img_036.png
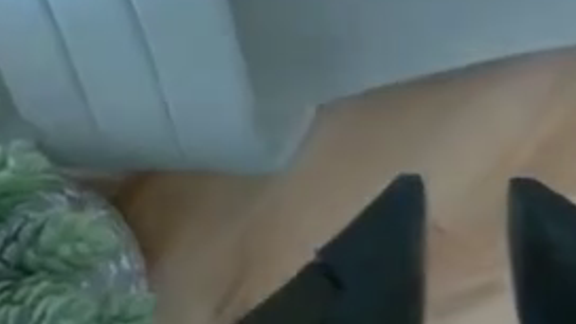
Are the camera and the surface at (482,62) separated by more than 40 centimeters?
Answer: No.
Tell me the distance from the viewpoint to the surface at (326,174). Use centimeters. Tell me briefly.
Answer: About 25.2 centimeters from the camera.
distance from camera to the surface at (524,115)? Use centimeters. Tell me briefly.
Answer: About 23.1 centimeters from the camera.
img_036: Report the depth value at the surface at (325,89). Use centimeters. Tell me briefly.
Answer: Roughly 20.8 centimeters from the viewpoint.
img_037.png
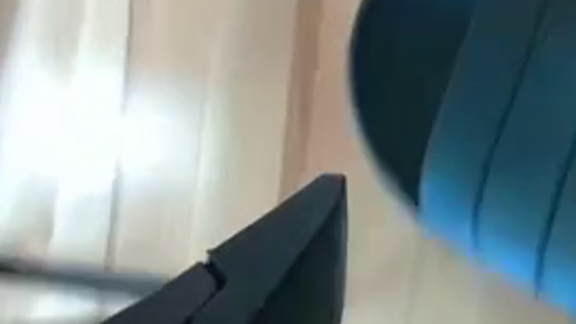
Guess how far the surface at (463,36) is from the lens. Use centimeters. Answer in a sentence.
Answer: The surface at (463,36) sits about 21.0 centimeters away.
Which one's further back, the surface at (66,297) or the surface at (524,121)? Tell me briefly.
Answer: The surface at (66,297), I'd say.
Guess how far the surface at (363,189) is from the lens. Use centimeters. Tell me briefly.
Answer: 26.0 centimeters, roughly.
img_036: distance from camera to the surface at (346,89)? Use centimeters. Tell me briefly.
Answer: Close to 21.1 centimeters.
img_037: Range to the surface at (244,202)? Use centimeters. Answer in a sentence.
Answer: Its depth is about 29.2 centimeters.
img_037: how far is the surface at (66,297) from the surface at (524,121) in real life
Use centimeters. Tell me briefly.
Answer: Straight line: 25.4 centimeters.
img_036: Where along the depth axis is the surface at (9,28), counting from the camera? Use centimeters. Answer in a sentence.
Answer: I'd estimate 18.7 centimeters.
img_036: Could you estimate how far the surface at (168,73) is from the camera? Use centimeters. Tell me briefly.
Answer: 18.1 centimeters or so.
